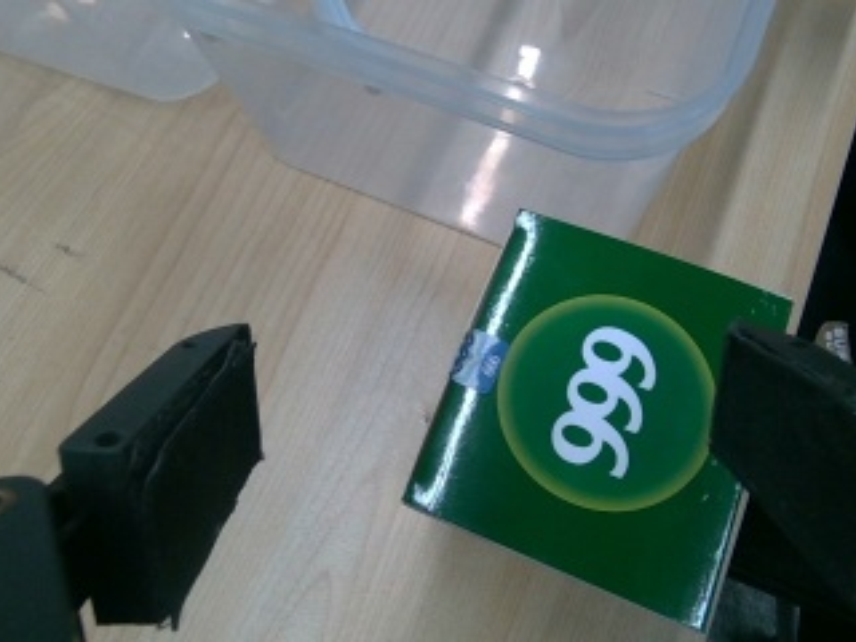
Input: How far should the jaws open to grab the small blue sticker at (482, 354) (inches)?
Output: Around 0.4 inches.
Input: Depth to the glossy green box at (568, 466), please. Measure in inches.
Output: Around 5.6 inches.
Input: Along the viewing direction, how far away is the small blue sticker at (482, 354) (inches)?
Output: Around 6.0 inches.
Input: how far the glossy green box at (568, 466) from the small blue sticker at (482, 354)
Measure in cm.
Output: Around 3.5 centimeters.
